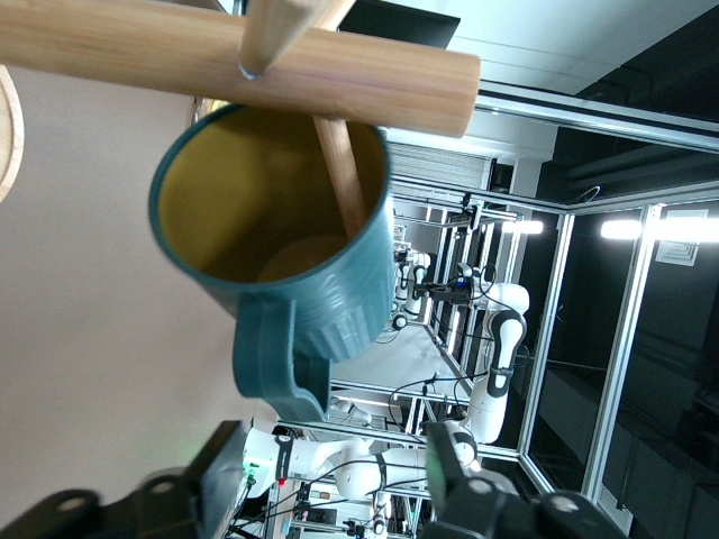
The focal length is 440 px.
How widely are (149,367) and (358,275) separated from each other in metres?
0.564

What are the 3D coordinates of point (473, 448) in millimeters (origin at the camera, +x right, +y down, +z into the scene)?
(337, 531, 1320)

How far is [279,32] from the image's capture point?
0.106 meters

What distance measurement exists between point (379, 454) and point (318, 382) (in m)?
1.302

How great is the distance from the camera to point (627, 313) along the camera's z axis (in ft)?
5.451

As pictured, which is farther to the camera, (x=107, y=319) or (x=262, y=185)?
(x=107, y=319)

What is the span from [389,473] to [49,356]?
3.742 feet

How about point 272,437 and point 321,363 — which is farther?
point 272,437

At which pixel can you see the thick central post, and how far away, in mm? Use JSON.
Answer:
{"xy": [224, 62], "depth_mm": 121}

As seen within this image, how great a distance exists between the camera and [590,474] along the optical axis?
1.636 m

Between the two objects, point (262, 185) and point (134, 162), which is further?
point (134, 162)

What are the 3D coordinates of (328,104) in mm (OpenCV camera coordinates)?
(-10, -49, 125)

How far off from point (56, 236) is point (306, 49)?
1.195 feet

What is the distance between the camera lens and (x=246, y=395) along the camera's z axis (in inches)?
5.36

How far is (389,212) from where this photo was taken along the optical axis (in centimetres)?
14.1

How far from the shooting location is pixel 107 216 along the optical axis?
44.7 centimetres

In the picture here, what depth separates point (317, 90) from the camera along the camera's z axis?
0.122m

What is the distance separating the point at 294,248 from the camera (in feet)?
0.630
